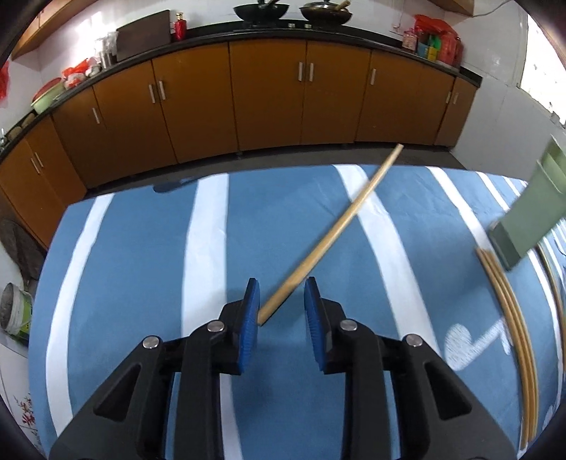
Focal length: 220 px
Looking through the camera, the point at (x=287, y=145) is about 53.8 inches away.
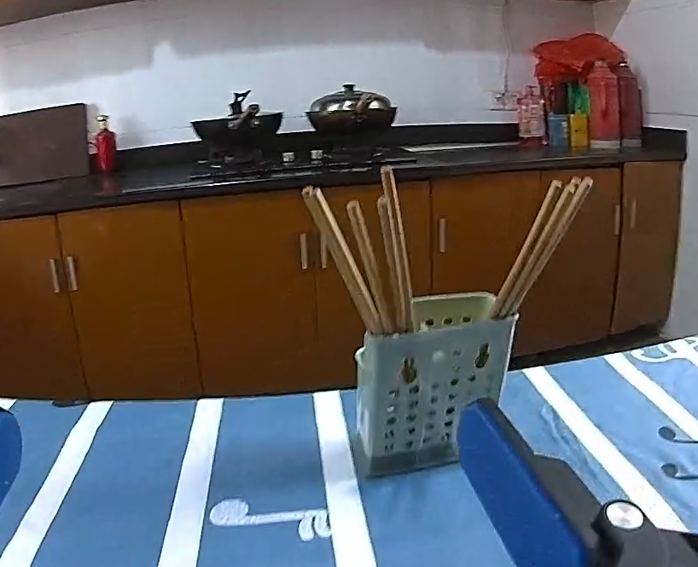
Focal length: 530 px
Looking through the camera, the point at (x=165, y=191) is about 56.2 inches away.
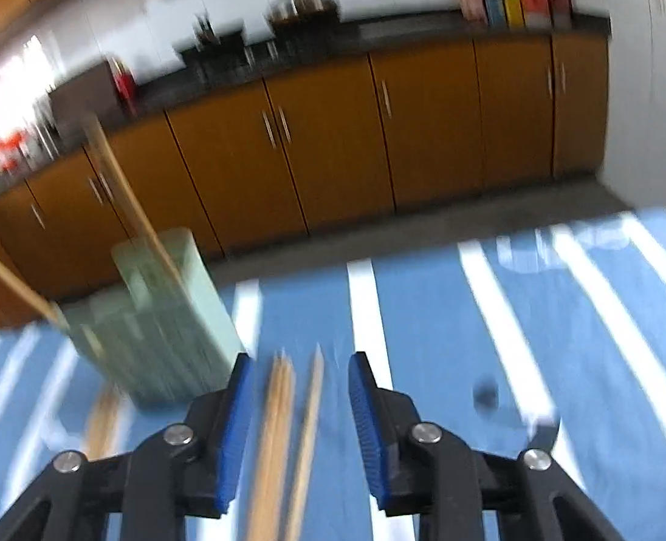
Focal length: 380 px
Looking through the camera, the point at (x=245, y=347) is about 15.0 inches away.
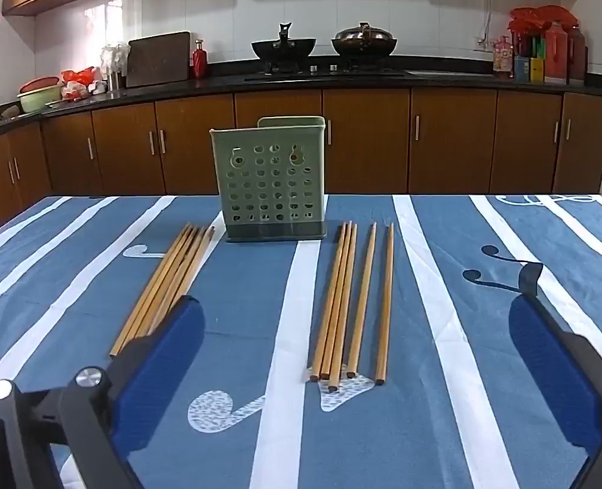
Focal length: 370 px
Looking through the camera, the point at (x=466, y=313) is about 12.2 inches away.
